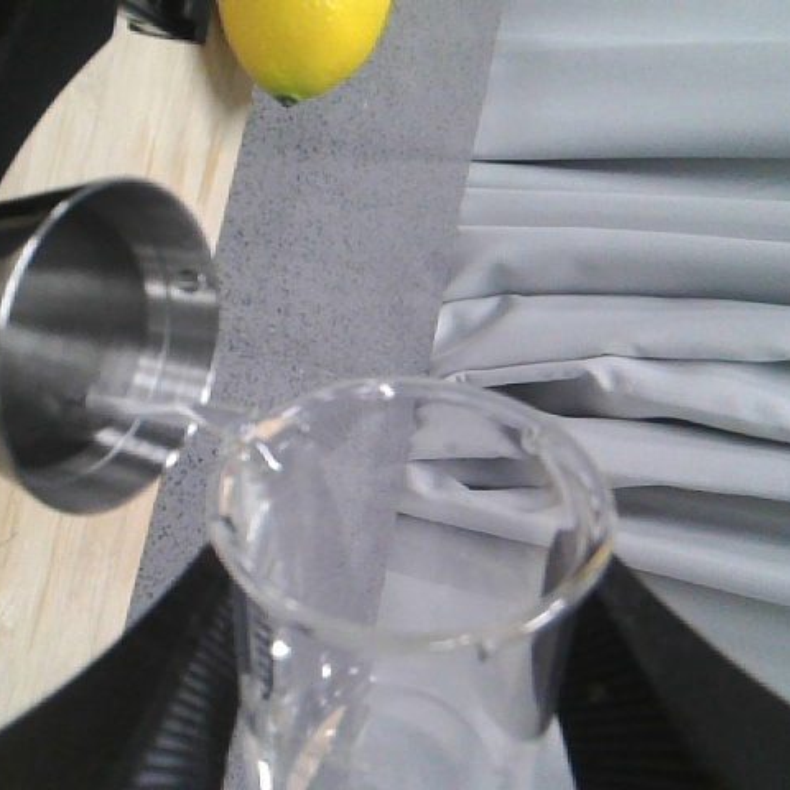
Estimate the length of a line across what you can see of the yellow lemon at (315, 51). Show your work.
Real size ≈ 5.1 cm
Edges: (232, 51), (372, 51)
Apparent size = 372 - 232 = 140 px
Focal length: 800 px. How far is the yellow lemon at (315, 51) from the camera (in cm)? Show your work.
Distance from the camera = focal length · real size / apparent size = 800 · 5.1 / 140 = 29.1 cm
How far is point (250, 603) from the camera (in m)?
0.092
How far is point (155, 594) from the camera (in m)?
0.359
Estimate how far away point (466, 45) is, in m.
0.602
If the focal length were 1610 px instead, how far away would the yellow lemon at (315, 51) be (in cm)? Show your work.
Distance from the camera = focal length · real size / apparent size = 1610 · 5.1 / 140 = 58.6 cm
